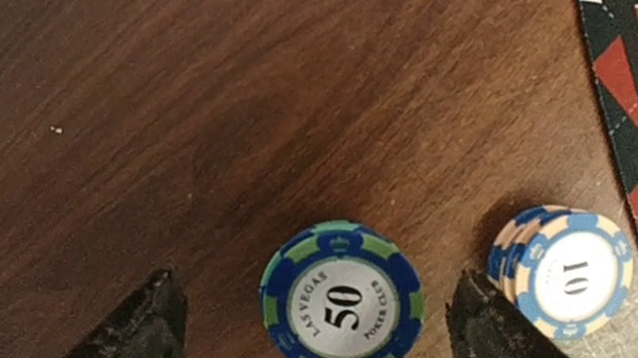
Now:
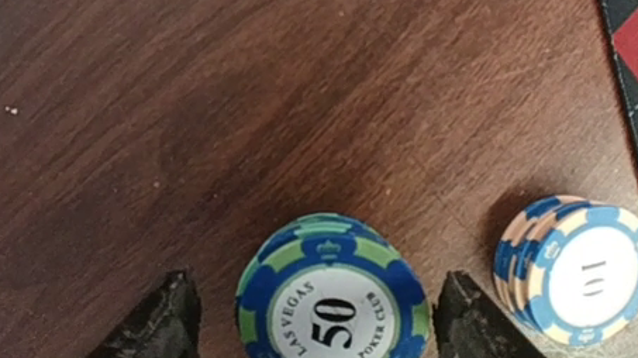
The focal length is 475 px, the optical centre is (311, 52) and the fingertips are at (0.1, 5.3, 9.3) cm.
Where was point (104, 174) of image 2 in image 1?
[142, 187]
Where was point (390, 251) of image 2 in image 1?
[391, 246]
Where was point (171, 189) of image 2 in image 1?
[202, 200]
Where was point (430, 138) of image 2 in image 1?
[429, 155]
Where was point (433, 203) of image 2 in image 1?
[432, 212]
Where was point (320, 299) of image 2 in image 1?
[331, 287]
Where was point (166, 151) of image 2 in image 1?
[199, 167]
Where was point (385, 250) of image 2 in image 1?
[387, 245]
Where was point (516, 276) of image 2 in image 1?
[505, 276]
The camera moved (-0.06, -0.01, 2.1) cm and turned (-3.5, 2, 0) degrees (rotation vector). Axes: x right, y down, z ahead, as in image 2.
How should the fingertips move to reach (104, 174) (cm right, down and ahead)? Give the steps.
Same point in image 1: (142, 187)
Lens distortion: too large to triangulate
Depth by eye ≈ 13.6 cm
Right of the camera ≈ -6.5 cm
Down from the camera ≈ 3.8 cm
Offset = (right, down, depth) - fingertips = (-6.5, 3.8, 13.6) - (0.1, 5.3, 9.3) = (-6.6, -1.5, 4.3) cm
If I closed now, would that point be between the fingertips? no
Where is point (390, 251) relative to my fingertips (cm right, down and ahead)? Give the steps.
Same point in image 1: (391, 246)
Lens distortion: large, but it mostly cancels out here
With the camera's turn undone = (391, 246) rotated by (3.5, -2, 0) degrees = (372, 212)
Parallax in y = 212 - 251 = -39 px
Pixels from centre = 212 - 52 = 160 px
Depth = (focal length · move down - pixels from centre · move ahead) / parallax = (475 · (-0.01) - 160 · 2.1) / (-39) = (-4.75 - 336) / (-39) = -340.75 / (-39) = 8.7 cm
Right of the camera ≈ 1.6 cm
Down from the camera ≈ 3.9 cm
Offset = (right, down, depth) - fingertips = (1.6, 3.9, 8.7) - (0.1, 5.3, 9.3) = (1.5, -1.4, -0.6) cm
If I closed now, would that point be between the fingertips? maybe
